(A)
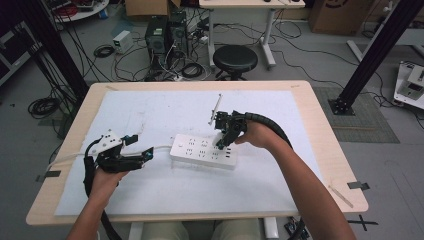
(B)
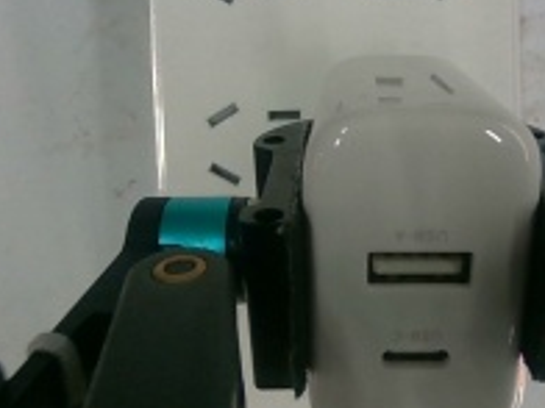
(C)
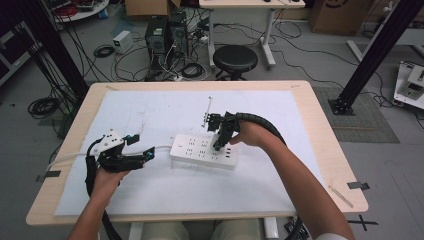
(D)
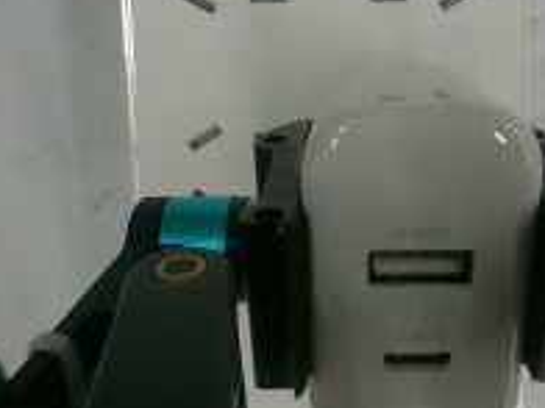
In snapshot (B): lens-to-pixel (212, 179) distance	14.5 cm
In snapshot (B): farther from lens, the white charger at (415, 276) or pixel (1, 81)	Pixel (1, 81)
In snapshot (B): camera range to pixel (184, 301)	7.0 cm
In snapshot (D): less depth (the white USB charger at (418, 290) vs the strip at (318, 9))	The white USB charger
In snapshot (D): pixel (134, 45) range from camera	13.1 cm
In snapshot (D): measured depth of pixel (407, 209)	8.1 cm
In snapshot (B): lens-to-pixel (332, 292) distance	8.7 cm
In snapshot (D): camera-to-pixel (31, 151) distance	16.6 cm
